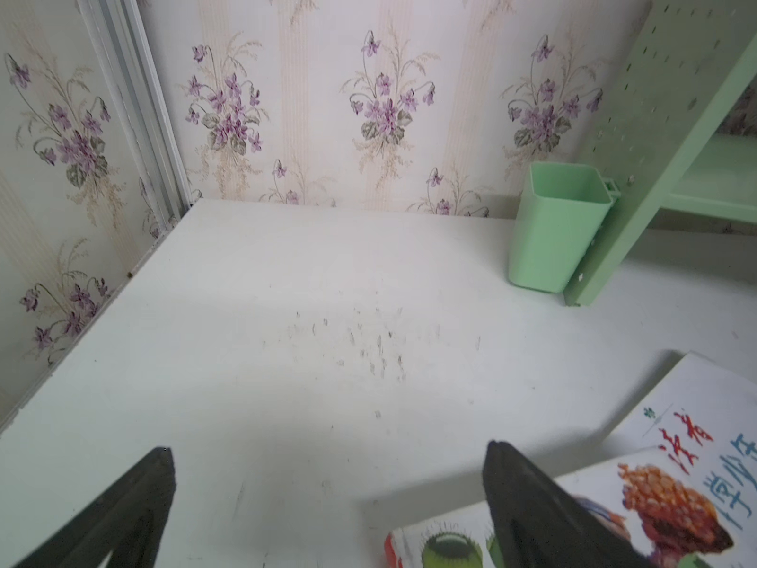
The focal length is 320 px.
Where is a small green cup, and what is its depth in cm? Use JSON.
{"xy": [557, 231], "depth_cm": 29.4}
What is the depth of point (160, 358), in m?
0.29
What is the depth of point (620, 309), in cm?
33.2
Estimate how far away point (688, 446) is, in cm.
22.5
